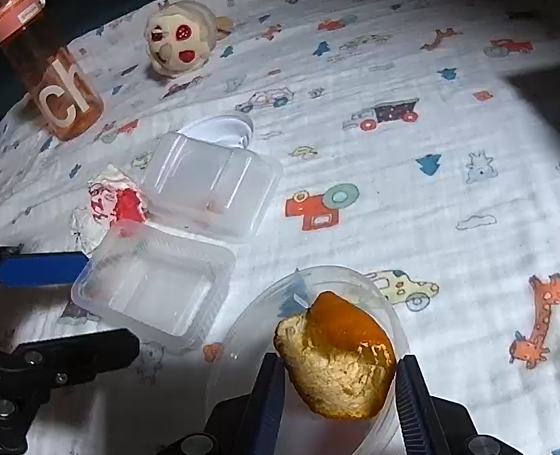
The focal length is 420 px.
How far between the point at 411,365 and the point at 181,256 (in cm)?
18.6

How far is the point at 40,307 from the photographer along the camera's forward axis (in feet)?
0.95

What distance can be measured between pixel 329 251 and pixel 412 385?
0.13 m

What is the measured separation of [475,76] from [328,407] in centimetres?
27.8

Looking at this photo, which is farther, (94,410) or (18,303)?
(18,303)

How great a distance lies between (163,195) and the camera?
254 mm

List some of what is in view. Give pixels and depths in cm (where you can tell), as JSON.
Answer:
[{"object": "round clear plastic lid", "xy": [318, 451]}, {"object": "orange bottle", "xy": [42, 61], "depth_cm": 41.1}]

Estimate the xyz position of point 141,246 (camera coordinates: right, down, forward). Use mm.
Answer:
(-96, 12, 278)

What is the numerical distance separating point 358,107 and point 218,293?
6.81 inches

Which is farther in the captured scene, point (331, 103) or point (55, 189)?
point (55, 189)

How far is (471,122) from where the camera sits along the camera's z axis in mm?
252

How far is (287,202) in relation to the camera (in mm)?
262

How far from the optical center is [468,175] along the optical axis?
0.737ft

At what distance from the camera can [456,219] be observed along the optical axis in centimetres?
20.8

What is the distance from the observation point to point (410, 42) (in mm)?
351

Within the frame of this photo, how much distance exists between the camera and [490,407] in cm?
13.9

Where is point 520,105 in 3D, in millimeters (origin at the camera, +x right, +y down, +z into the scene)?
(164, -90, 249)

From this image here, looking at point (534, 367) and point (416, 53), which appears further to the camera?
point (416, 53)
